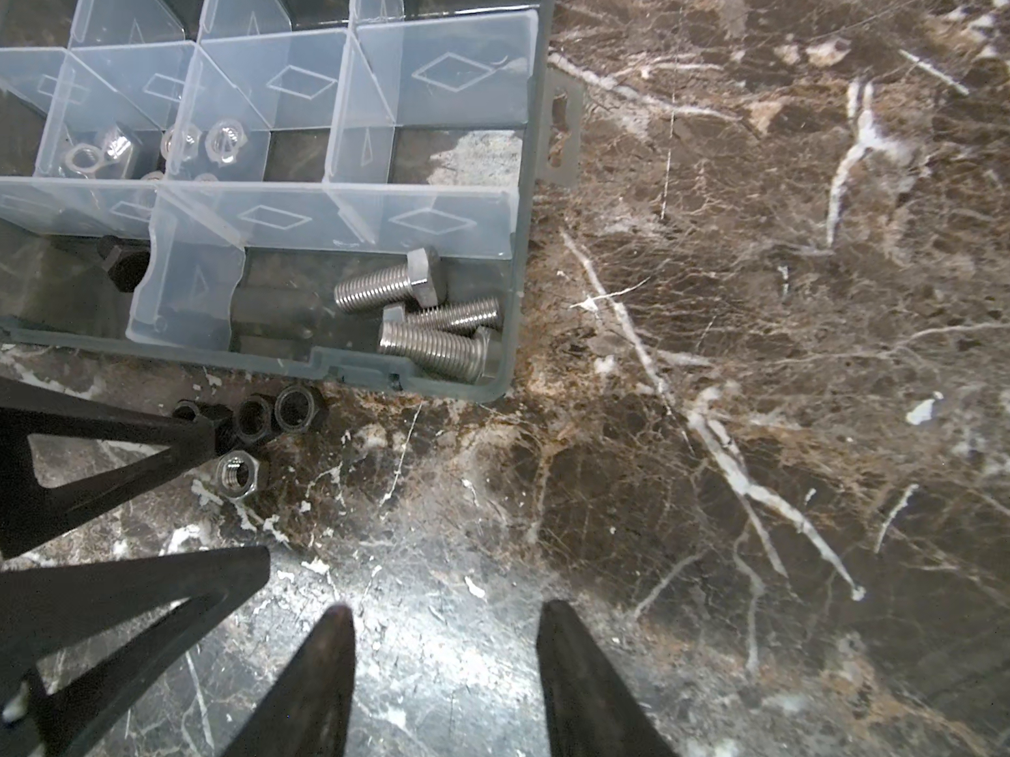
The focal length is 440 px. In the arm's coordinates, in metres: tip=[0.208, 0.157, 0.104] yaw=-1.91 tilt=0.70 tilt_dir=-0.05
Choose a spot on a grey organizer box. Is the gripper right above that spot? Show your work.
Grey organizer box: pixel (255, 243)
Where the gripper would land: (495, 548)
Error right in the picture: about -0.118 m
Error up in the picture: about 0.137 m
Picture right, in the arm's axes = (cos(yaw), sin(yaw)) = (cos(-1.91), sin(-1.91)) = (-0.333, -0.943)
Picture up, in the arm's axes = (-sin(yaw), cos(yaw)) = (0.943, -0.333)
Move = error right * picture right + error up * picture up = -0.118 * (-0.333, -0.943) + 0.137 * (0.943, -0.333) = (0.168, 0.066) m
Goal = tip + move = (0.208, 0.157) + (0.168, 0.066) = (0.376, 0.223) m
Distance to move = sqrt(0.168^2 + 0.066^2) = 0.180 m
Lined up (within 0.02 m)? 0.180 >= 0.02, so no
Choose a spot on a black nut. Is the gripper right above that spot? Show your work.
Black nut: pixel (298, 406)
Where the gripper would land: (495, 548)
Error right in the picture: about -0.092 m
Error up in the picture: about 0.059 m
Picture right, in the arm's axes = (cos(yaw), sin(yaw)) = (cos(-1.91), sin(-1.91)) = (-0.333, -0.943)
Picture up, in the arm's axes = (-sin(yaw), cos(yaw)) = (0.943, -0.333)
Move = error right * picture right + error up * picture up = -0.092 * (-0.333, -0.943) + 0.059 * (0.943, -0.333) = (0.086, 0.067) m
Goal = tip + move = (0.208, 0.157) + (0.086, 0.067) = (0.294, 0.224) m
Distance to move = sqrt(0.086^2 + 0.067^2) = 0.109 m
Lined up (within 0.02 m)? 0.109 >= 0.02, so no
